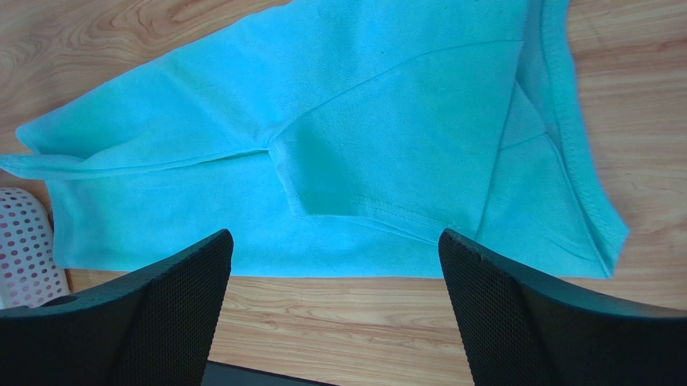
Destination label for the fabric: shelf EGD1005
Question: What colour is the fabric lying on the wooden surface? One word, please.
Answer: Turquoise

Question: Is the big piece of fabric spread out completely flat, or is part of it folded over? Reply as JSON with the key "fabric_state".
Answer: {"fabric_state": "partly folded over"}

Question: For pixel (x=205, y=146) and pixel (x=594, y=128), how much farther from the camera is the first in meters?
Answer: Roughly 0.114 m.

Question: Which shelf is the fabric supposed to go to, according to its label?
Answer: Shelf EGD1005

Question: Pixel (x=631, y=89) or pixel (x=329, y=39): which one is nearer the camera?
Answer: Pixel (x=631, y=89).

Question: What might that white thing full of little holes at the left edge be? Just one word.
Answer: Basket

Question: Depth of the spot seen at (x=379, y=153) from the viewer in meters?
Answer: Roughly 0.251 m.

